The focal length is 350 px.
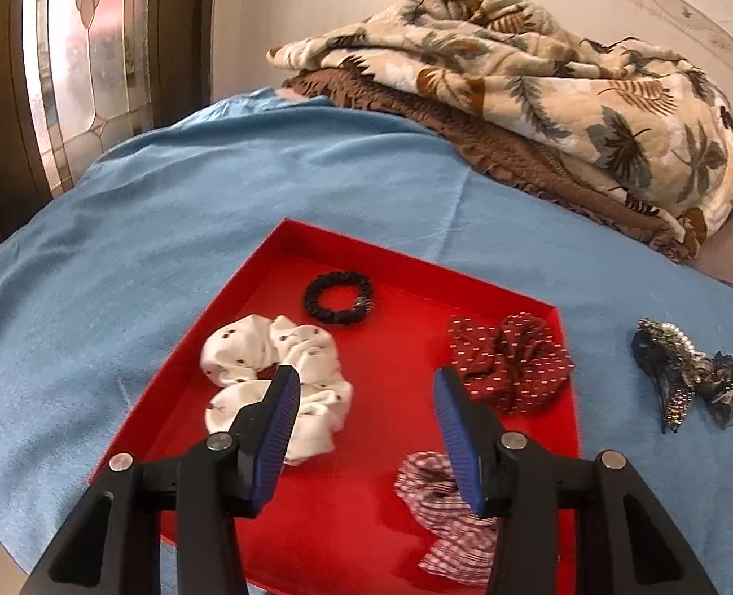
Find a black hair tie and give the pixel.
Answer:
(338, 297)

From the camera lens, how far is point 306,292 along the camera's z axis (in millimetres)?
251

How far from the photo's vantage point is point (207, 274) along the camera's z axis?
25.9 centimetres

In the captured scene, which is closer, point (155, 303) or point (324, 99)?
point (155, 303)

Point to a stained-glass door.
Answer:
[83,48]

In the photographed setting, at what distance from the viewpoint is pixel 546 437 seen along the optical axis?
7.75 inches

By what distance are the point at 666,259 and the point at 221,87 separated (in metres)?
1.24

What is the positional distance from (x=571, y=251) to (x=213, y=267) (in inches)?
16.34

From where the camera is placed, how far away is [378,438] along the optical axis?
0.19 meters

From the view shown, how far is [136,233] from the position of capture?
0.923 ft

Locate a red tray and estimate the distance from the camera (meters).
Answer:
(349, 527), 0.147 meters

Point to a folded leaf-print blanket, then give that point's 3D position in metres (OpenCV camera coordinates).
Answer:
(540,93), at (0.275, -0.319, 0.425)

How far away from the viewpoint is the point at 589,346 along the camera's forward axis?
0.899ft

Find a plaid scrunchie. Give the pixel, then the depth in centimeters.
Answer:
(444, 516), 13.4 centimeters

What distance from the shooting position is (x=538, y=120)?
42.5 cm

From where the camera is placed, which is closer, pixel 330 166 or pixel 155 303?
pixel 155 303

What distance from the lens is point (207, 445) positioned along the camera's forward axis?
0.08 meters

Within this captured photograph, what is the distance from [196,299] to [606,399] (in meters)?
0.34

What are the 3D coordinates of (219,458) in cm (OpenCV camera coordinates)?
(-3.7, 4.1, 7.6)

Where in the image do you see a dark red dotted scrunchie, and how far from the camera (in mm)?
(512, 361), 215 mm

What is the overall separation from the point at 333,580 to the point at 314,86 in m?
0.75

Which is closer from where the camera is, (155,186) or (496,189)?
(155,186)

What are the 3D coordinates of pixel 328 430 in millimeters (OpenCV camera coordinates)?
(-17, 62, 151)
